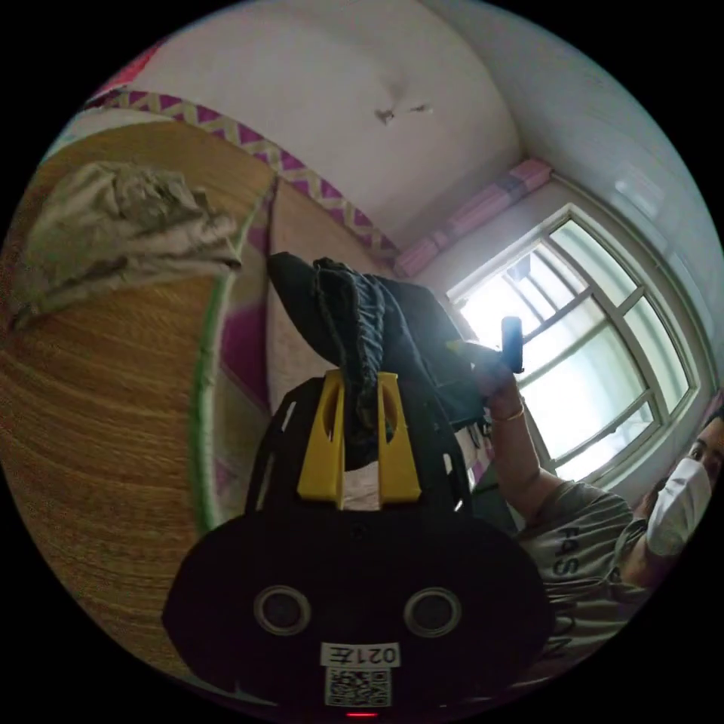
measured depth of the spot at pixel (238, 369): 0.3 meters
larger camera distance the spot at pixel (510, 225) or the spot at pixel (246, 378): the spot at pixel (510, 225)
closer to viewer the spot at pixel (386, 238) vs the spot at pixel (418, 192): the spot at pixel (418, 192)
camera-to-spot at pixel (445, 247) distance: 2.2 meters
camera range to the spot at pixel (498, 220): 1.8 meters
